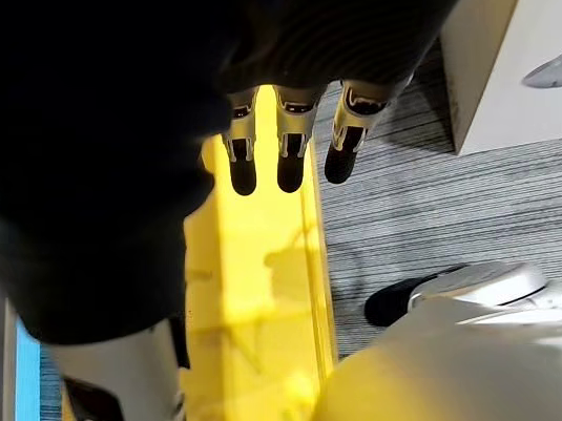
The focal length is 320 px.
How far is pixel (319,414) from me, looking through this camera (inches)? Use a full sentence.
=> The range from the camera to pixel (319,414) is 4.7 in.
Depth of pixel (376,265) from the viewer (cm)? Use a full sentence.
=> In camera coordinates, pixel (376,265) has a depth of 55.3 cm.
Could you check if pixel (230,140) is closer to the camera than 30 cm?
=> Yes.
